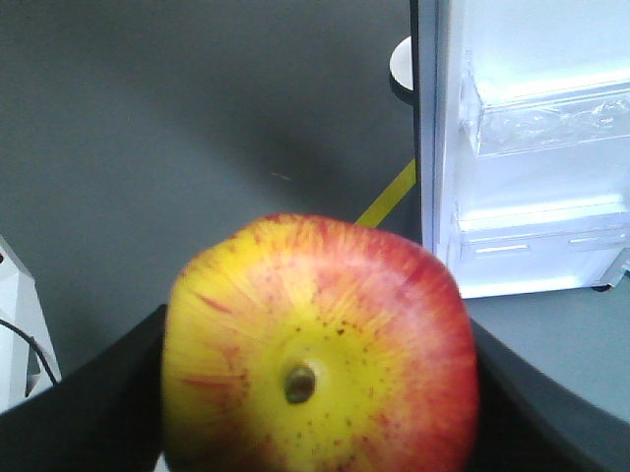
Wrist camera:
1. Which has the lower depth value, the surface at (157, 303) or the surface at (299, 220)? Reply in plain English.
Looks like the surface at (299, 220).
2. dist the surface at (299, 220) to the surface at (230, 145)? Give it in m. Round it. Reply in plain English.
I get 1.5 m.
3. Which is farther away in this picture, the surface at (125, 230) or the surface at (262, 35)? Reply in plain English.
The surface at (262, 35) is further away.
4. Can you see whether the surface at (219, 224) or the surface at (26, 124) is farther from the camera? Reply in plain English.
the surface at (26, 124)
